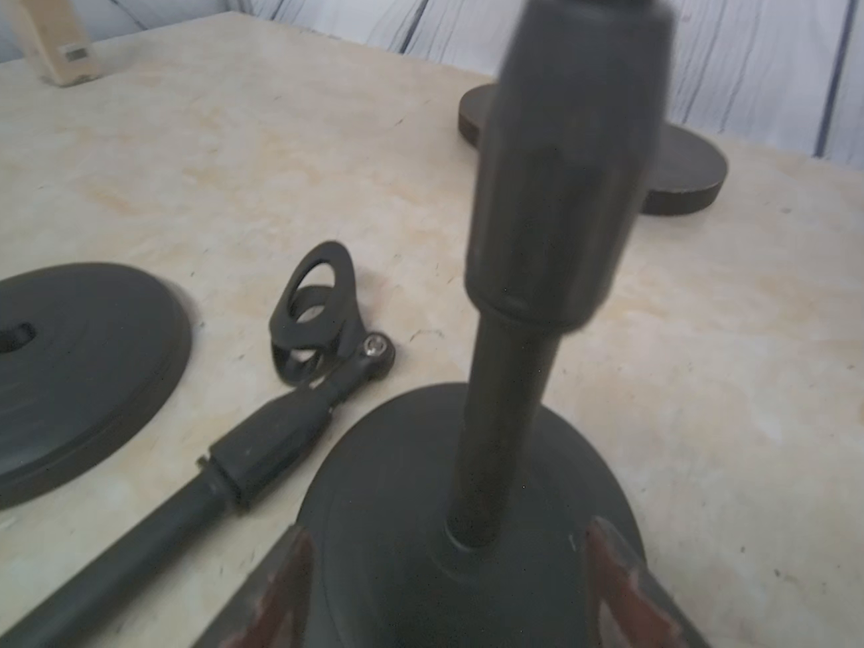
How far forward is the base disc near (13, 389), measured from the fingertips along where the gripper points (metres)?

0.064 m

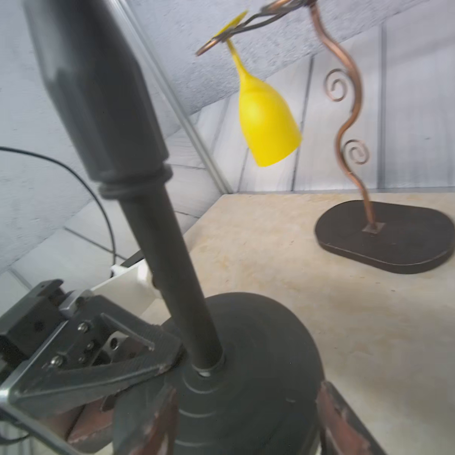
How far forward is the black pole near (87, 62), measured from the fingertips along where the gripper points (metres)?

0.006 m

